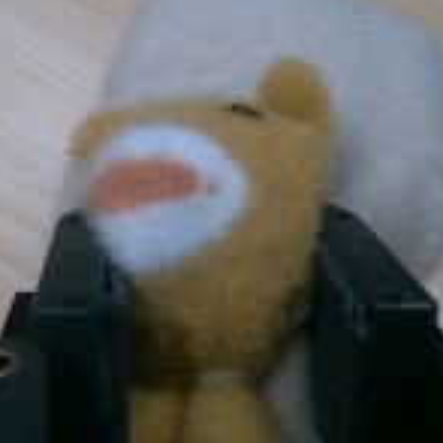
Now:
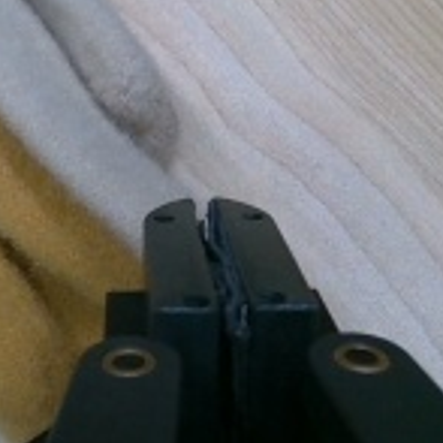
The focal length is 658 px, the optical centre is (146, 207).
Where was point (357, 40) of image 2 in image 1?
[32, 140]
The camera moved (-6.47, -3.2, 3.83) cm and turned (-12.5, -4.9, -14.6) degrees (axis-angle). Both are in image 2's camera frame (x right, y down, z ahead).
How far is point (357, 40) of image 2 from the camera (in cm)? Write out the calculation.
In image 1: (32, 140)
Lens distortion: small
Corrected for the turn = (32, 140) rotated by (12.5, 4.9, 14.6) degrees = (125, -29)
Parallax in x = 125 - 357 = -232 px
Pixels from centre = 125 - 146 = -21 px
Depth = (focal length · move right - pixels from centre · move ahead) / parallax = (658 · (-6.47) - (-21) · 3.83) / (-232) = (-4257.26 - (-80.43)) / (-232) = -4176.83 / (-232) = 18.0 cm
